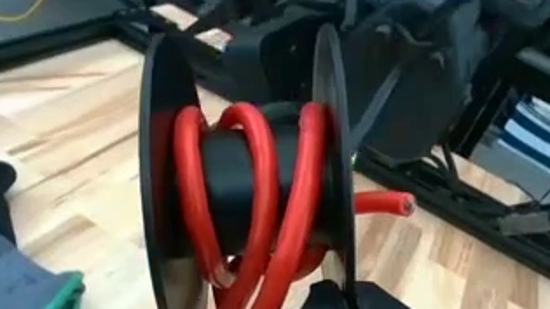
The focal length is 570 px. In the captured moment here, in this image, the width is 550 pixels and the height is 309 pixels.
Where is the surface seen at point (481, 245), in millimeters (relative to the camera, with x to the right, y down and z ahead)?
(225, 100, 607)

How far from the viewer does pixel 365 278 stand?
0.494 meters

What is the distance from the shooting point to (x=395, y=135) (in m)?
0.269

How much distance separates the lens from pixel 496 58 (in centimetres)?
94.5

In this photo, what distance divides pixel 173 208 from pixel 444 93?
0.541ft

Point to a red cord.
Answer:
(252,241)

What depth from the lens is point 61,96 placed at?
0.574 meters

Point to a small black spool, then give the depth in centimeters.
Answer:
[243,206], 12.2 centimeters

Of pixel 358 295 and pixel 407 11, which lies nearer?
pixel 358 295

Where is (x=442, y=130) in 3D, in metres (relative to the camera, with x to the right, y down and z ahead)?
(0.077, -0.011, 0.259)

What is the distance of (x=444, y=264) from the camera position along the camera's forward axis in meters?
0.554

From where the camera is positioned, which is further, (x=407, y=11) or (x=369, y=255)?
(x=369, y=255)

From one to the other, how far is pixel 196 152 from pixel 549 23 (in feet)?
2.998

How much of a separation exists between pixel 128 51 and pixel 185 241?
24.75 inches

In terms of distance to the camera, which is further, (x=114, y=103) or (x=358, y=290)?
(x=114, y=103)

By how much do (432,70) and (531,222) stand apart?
407 mm

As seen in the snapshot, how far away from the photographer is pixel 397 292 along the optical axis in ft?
1.614

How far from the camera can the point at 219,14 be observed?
14.64 inches

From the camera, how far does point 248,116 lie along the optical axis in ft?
0.417
